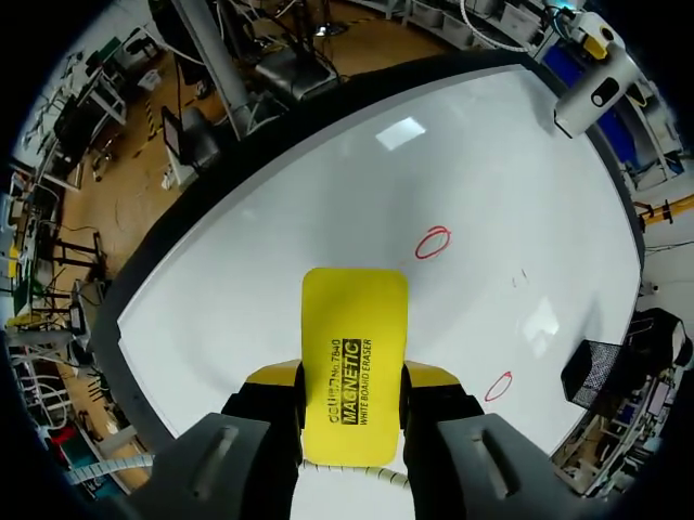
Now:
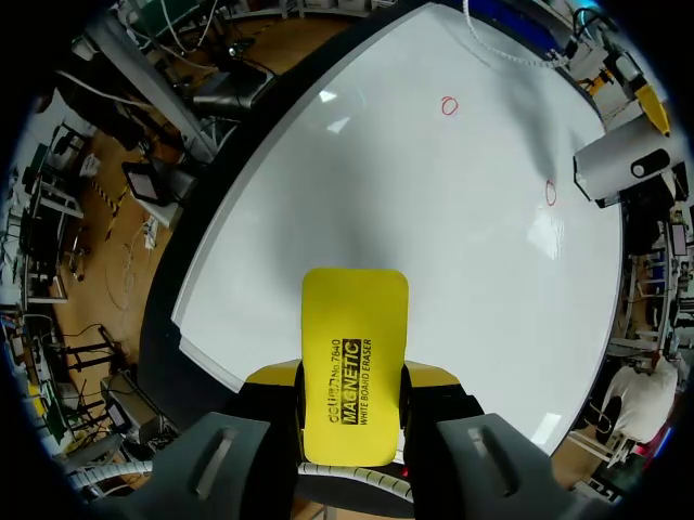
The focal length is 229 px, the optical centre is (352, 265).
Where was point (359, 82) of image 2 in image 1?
[335, 169]
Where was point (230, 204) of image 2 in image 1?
[166, 266]
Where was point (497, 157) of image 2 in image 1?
[449, 336]
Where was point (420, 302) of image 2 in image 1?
hidden
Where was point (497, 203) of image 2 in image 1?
hidden
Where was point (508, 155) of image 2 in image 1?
[469, 335]
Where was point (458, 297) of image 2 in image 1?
hidden
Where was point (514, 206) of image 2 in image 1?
hidden
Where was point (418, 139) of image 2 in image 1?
hidden
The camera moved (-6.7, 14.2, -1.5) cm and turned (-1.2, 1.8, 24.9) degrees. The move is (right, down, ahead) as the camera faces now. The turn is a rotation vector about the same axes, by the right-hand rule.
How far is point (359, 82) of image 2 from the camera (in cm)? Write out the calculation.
Same point in image 1: (335, 169)
Lens distortion: too large to triangulate
Depth by eye ≈ 20.9 cm
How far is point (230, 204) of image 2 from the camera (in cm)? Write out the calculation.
Same point in image 1: (166, 266)
Lens distortion: too large to triangulate
Depth by eye ≈ 19.5 cm
